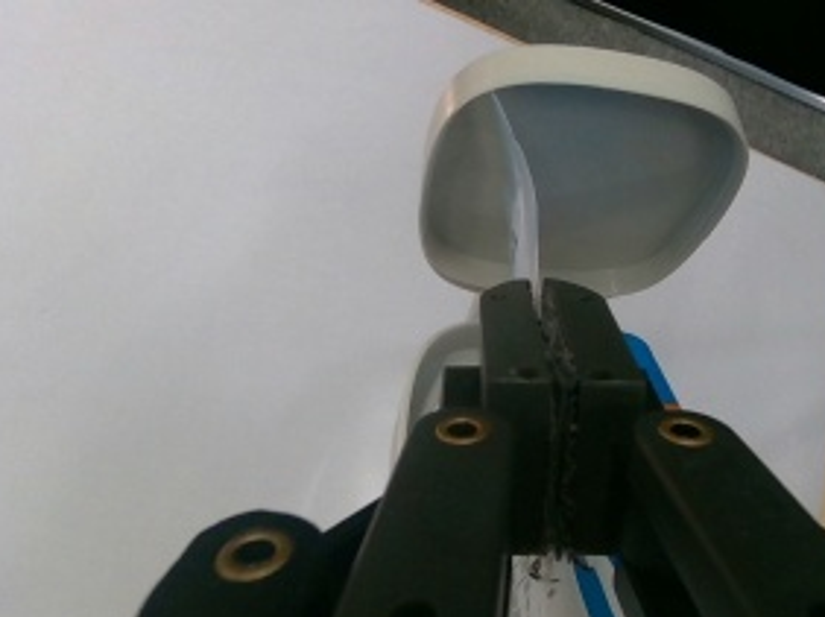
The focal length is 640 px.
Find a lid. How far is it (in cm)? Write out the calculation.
Location: (586, 156)
Edges: (429, 163), (742, 177)
Apparent span = √((742 − 429)² + (177 − 163)²) = 313 px
True span ≈ 7.1 cm
Depth = focal length × true span / apparent span = 640 × 7.1 / 313 = 14.5 cm
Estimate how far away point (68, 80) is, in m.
0.32
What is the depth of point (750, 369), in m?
0.32
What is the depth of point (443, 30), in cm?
38.8
